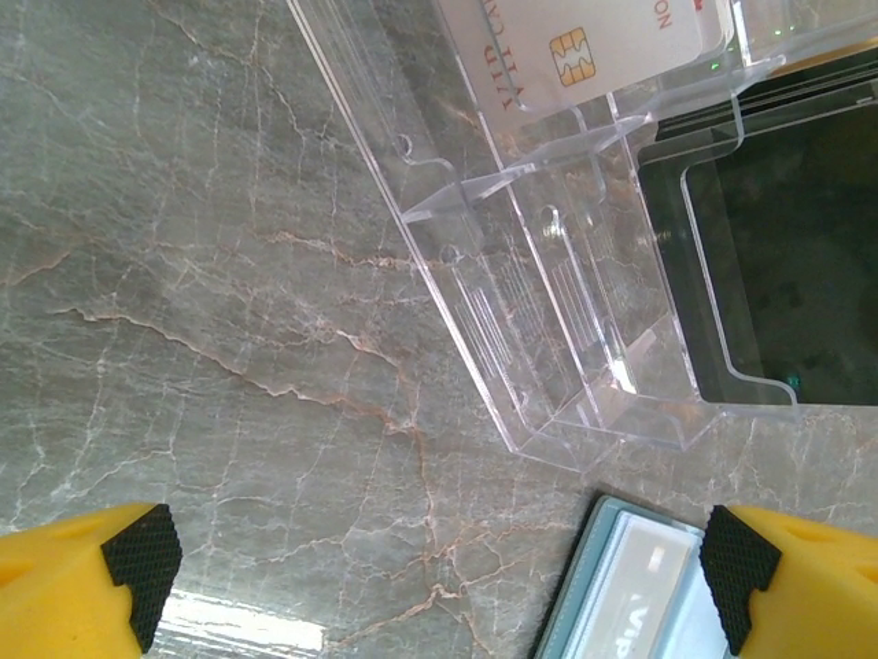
The translation of the white chip card at column 590, row 47 that puts it where the pale card at column 657, row 595 is, in camera coordinates, is 68 mm to the right, 190 mm down and 125 mm forward.
Relative to the black card at column 789, row 262, the white chip card at column 590, row 47 is on the left in the image.
Pushing the pale card at column 657, row 595 to the black card at column 789, row 262 moves it, in depth from the camera, closer
